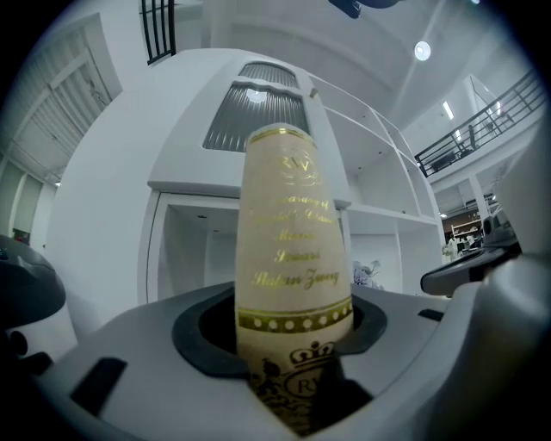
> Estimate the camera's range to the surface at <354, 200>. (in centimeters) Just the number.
54.0
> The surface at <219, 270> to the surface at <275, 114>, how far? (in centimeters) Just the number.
39.5
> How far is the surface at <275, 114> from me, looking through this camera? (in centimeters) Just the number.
21.5
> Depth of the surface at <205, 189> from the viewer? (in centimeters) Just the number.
14.5
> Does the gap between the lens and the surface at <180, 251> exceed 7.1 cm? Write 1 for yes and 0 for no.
1
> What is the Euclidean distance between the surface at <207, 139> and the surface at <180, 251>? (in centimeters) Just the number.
17.5
